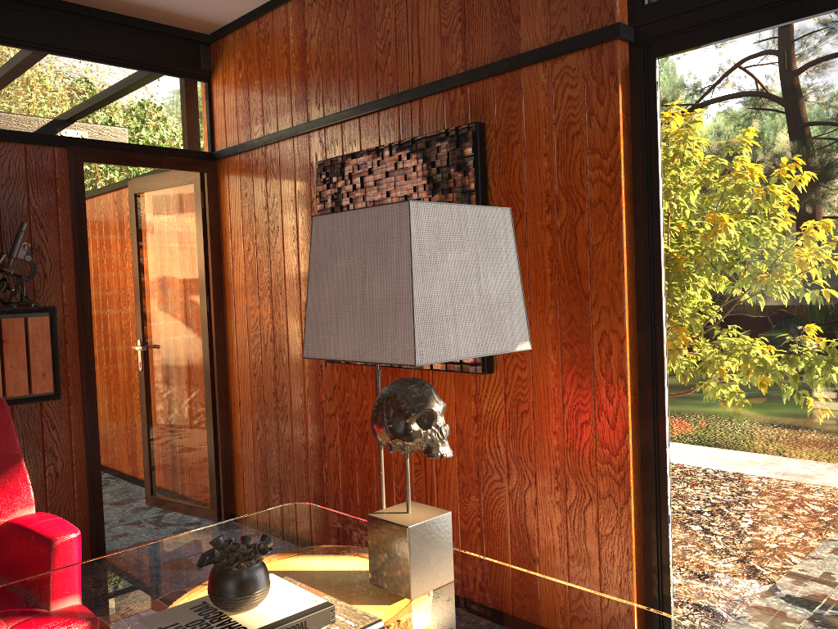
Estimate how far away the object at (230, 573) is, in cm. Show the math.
Endpoints: (241, 536), (241, 612)
True span ≈ 12.6 cm
Apparent span = 612 − 536 = 76 px
Focal length ≈ 730 px
Depth = focal length × true span / apparent span = 730 × 12.6 / 76 = 121.0 cm
